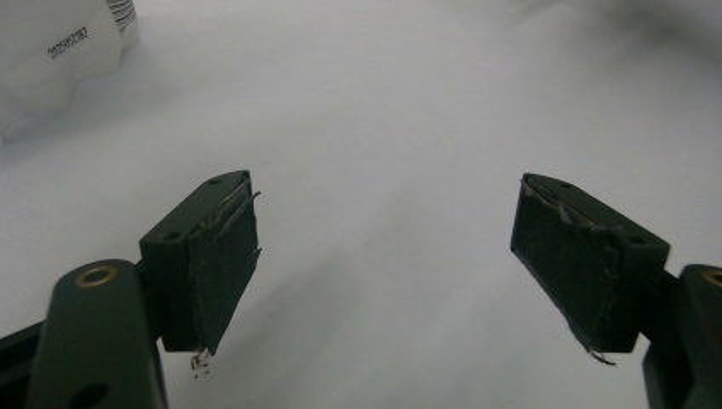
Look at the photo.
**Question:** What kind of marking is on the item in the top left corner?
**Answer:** It has a row of dark printed characters, with some striped lines near its edge.

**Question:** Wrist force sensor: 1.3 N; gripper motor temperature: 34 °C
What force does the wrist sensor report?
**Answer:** 1.3 N

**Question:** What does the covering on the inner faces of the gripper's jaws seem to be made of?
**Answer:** It seems to be a dark fabric or tape-like material that is fraying at the edges.

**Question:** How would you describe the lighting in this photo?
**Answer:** The lighting is dim and soft, with faint, blurry shadows on the pale surface.

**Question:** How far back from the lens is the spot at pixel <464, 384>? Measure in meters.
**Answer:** 0.128m.

